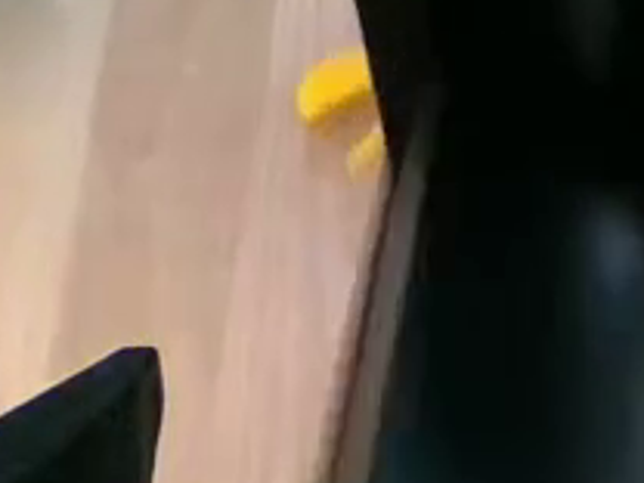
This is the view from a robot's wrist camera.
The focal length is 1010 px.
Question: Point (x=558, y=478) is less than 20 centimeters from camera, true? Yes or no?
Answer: Yes

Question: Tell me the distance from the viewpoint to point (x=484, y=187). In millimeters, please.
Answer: 113 millimeters

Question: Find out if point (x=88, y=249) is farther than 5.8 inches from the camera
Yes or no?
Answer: Yes

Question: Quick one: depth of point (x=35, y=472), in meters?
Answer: 0.08 meters

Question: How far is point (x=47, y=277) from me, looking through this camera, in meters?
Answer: 0.29 meters

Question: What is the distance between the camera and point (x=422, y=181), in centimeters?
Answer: 11 centimeters

